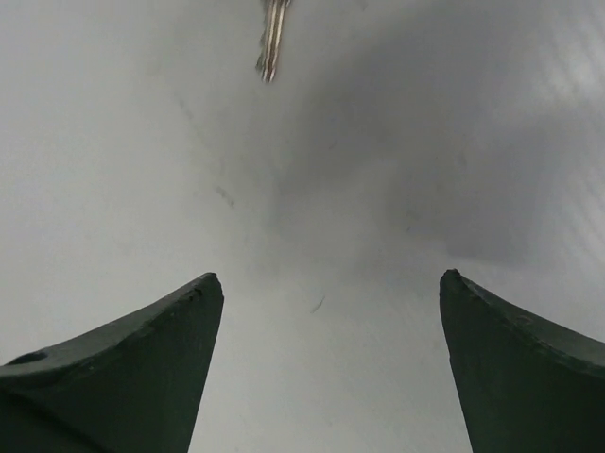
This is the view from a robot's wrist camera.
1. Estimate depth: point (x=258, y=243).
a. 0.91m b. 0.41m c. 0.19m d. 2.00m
c.
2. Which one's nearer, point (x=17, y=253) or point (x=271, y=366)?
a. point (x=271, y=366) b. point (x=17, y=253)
a.
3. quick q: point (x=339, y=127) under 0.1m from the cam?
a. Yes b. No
b.
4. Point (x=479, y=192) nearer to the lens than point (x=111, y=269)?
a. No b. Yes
b.
